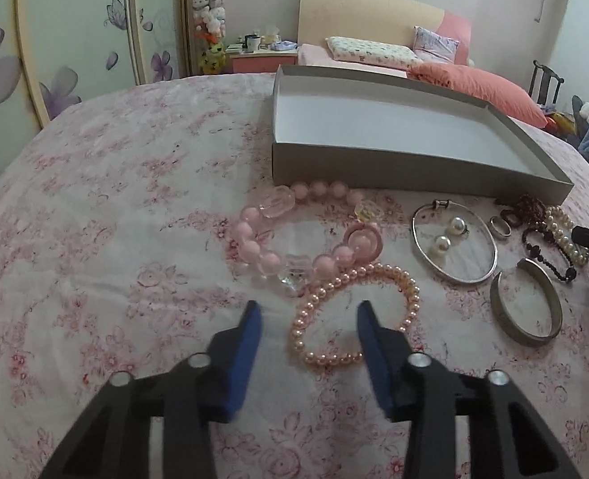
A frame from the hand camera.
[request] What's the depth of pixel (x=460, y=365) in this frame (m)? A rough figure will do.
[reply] approximately 0.11 meters
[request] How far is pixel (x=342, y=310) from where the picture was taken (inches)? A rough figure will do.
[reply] approximately 5 inches
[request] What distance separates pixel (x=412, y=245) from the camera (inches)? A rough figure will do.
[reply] approximately 6 inches
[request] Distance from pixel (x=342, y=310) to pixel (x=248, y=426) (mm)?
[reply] approximately 71 millimeters
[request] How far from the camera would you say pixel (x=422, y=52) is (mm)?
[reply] approximately 1591 millimeters
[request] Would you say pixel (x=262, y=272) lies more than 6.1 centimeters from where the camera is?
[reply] yes
